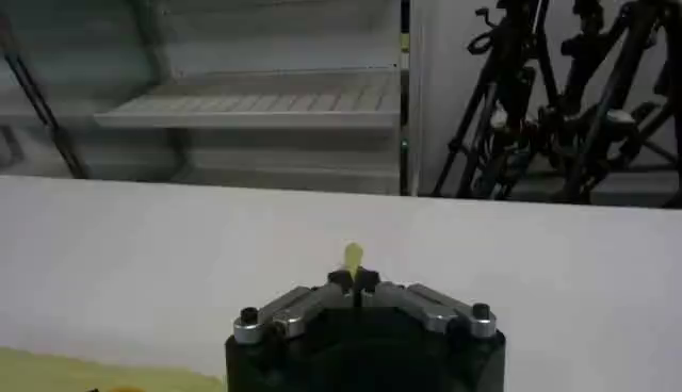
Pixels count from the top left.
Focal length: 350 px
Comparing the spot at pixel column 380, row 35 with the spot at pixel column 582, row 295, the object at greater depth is the spot at pixel column 380, row 35.
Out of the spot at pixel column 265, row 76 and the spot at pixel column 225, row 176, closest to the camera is the spot at pixel column 265, row 76.
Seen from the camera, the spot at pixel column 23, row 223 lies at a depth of 451 mm.
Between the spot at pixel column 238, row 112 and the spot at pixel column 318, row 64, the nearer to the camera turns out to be the spot at pixel column 238, row 112.
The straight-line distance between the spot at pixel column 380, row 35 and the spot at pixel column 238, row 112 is 509 mm.
